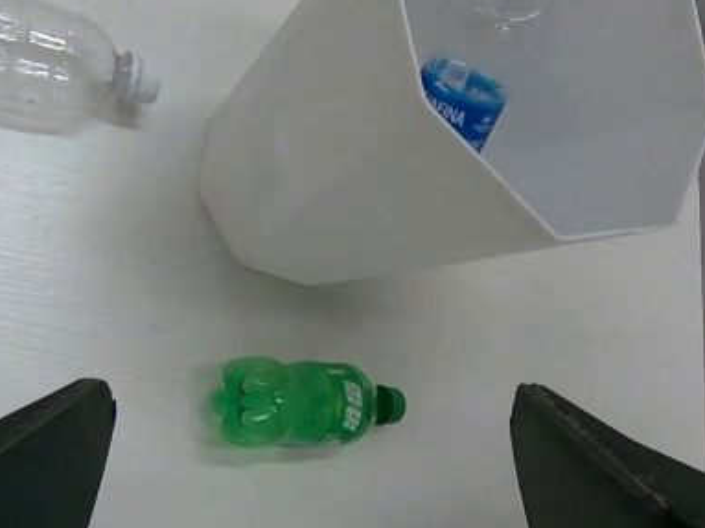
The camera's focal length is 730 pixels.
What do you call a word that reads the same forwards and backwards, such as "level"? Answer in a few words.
A palindrome

how far away is the green bottle at [302, 403] from the camera in this shot
Roughly is fine. Say it as you would aloud.
Forty-nine centimetres

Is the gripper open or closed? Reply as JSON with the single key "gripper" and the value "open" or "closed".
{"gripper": "open"}

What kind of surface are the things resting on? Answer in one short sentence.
They are resting on a flat, whitish surface.

closer one? the spot at pixel [543, 523] / the spot at pixel [236, 354]
The spot at pixel [543, 523]

Which one's further back, the spot at pixel [455, 420] or the spot at pixel [639, 339]?
The spot at pixel [639, 339]

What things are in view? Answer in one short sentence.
There is a green plastic bottle, a clear plastic bottle with a white cap, and a white bin with a blue-labelled bottle inside, plus two dark gripper fingers.

